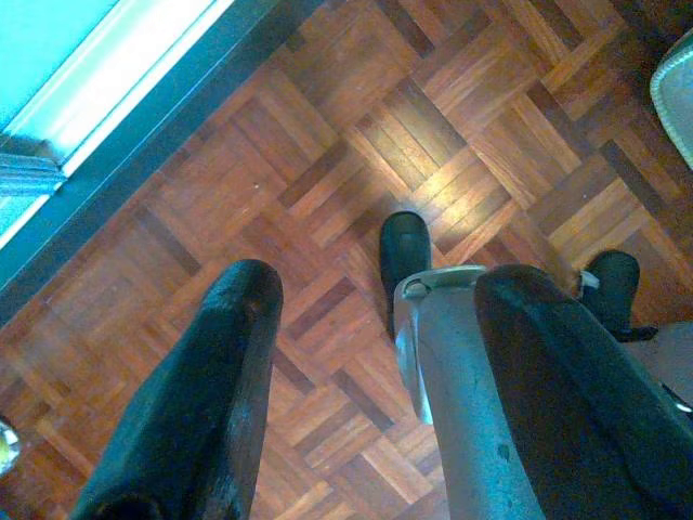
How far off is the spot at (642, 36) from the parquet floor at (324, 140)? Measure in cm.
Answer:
Approximately 42.7cm.
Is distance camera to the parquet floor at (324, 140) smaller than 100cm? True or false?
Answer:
True.
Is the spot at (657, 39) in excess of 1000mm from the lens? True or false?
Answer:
False.
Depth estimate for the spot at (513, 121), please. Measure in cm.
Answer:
Approximately 58.5cm.
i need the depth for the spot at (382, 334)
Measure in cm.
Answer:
Approximately 63.3cm.
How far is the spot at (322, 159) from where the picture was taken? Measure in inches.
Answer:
Approximately 23.7in.
